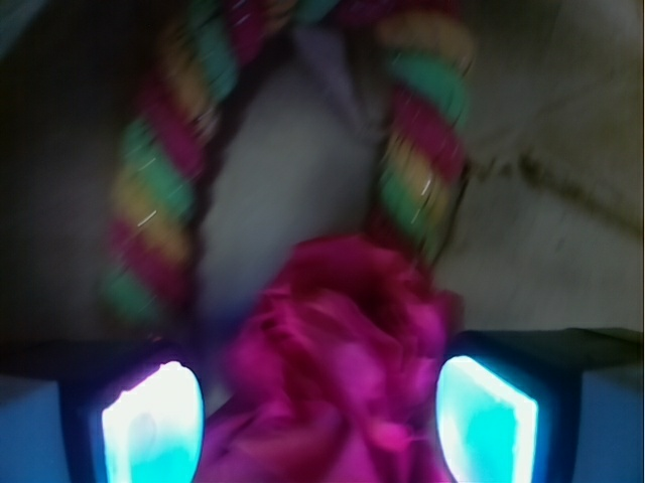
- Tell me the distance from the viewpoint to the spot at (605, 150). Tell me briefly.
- About 3.6 in from the camera.
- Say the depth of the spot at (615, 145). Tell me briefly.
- Looks like 3.6 in.
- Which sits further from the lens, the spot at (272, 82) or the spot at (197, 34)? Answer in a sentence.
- It's the spot at (272, 82).
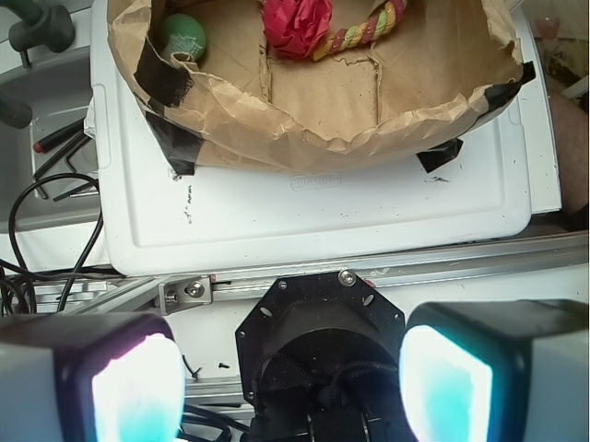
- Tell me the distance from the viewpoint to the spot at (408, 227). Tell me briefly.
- About 11.1 in from the camera.
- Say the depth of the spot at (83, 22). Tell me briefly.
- Looks like 12.0 in.
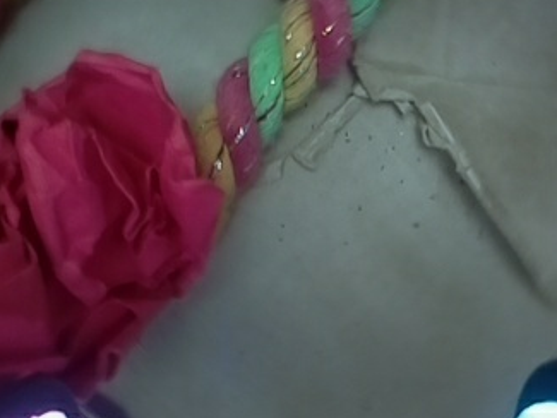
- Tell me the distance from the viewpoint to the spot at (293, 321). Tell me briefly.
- About 5.5 in from the camera.
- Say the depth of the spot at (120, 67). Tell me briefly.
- Looks like 3.8 in.
